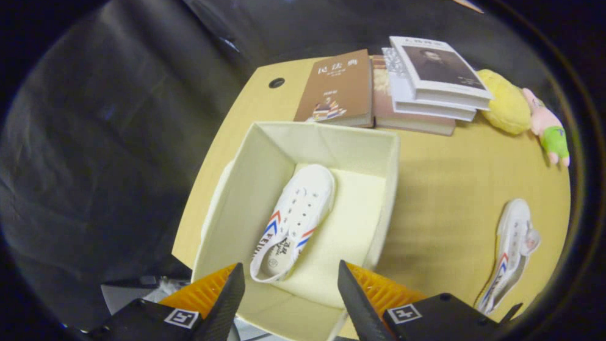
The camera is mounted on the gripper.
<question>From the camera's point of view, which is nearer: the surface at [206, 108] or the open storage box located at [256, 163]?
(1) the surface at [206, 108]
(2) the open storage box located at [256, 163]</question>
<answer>(2) the open storage box located at [256, 163]</answer>
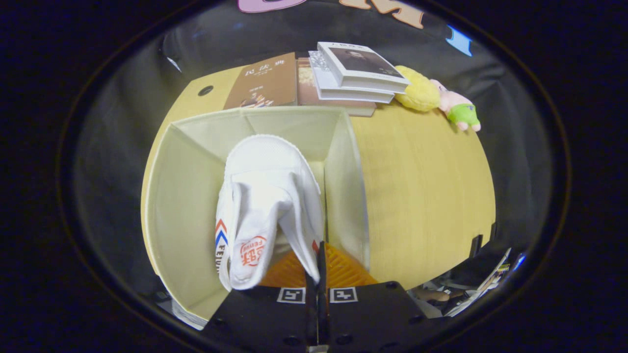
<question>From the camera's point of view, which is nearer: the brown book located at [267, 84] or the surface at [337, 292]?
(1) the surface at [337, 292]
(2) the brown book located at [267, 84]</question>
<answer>(1) the surface at [337, 292]</answer>
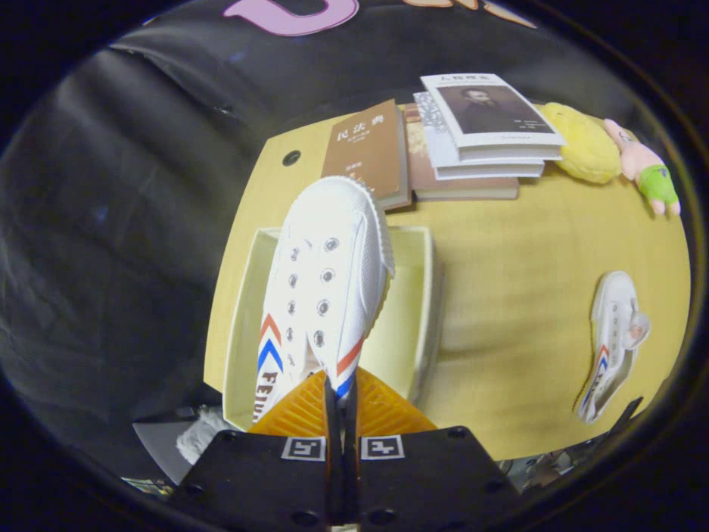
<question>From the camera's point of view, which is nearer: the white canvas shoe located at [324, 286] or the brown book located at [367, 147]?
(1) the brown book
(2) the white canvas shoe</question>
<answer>(2) the white canvas shoe</answer>
